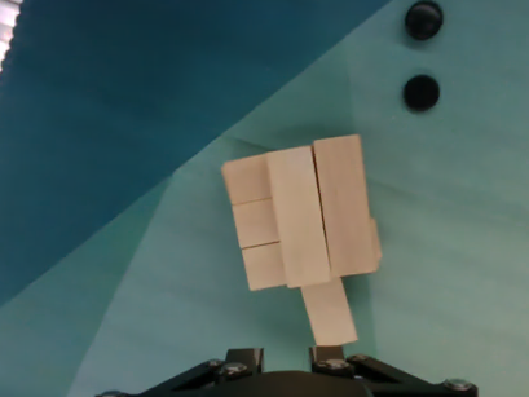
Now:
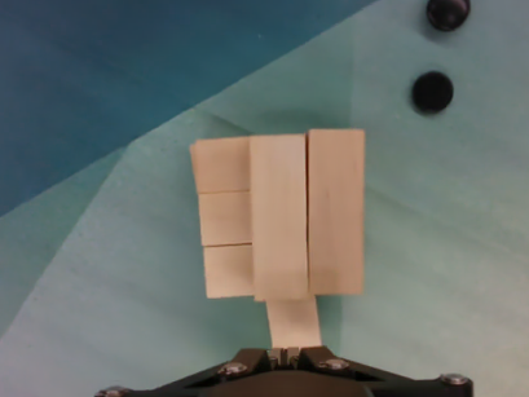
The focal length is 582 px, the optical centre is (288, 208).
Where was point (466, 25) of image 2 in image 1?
[442, 31]
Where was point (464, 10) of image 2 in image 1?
[438, 19]
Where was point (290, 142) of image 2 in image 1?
[299, 153]
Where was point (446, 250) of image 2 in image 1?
[454, 227]
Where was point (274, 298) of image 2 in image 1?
[306, 284]
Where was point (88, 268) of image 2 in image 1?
[153, 280]
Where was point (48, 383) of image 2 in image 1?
[132, 379]
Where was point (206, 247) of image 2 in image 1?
[244, 249]
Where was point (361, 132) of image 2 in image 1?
[357, 137]
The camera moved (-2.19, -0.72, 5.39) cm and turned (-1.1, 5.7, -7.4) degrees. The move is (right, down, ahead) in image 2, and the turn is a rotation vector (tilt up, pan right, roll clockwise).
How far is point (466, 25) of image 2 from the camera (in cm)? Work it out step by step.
In image 1: (442, 31)
Lens distortion: small
Corrected for the turn = (442, 31) rotated by (1.1, -5.7, 7.4) degrees = (404, 40)
Parallax in x = 404 - 466 = -62 px
Pixels from centre = 404 - 288 = 116 px
Depth = (focal length · move right - pixels from centre · move ahead) / parallax = (582 · (-2.19) - 116 · 5.39) / (-62) = (-1274.58 - 625.24) / (-62) = -1899.82 / (-62) = 30.6 cm
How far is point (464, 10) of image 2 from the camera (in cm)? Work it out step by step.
In image 1: (438, 19)
Lens distortion: small
Corrected for the turn = (438, 19) rotated by (1.1, -5.7, 7.4) degrees = (402, 28)
Parallax in x = 402 - 464 = -62 px
Pixels from centre = 402 - 288 = 114 px
Depth = (focal length · move right - pixels from centre · move ahead) / parallax = (582 · (-2.19) - 114 · 5.39) / (-62) = (-1274.58 - 614.46) / (-62) = -1889.04 / (-62) = 30.5 cm
